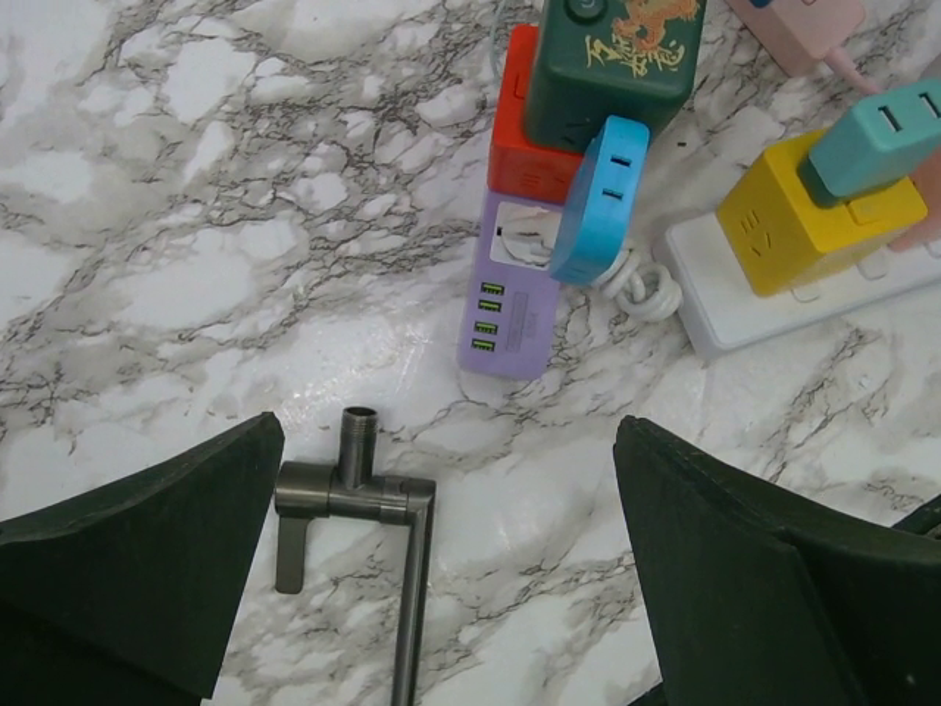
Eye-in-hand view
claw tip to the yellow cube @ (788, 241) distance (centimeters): 21.7
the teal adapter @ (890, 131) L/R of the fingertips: right
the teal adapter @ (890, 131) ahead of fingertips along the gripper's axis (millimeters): 131
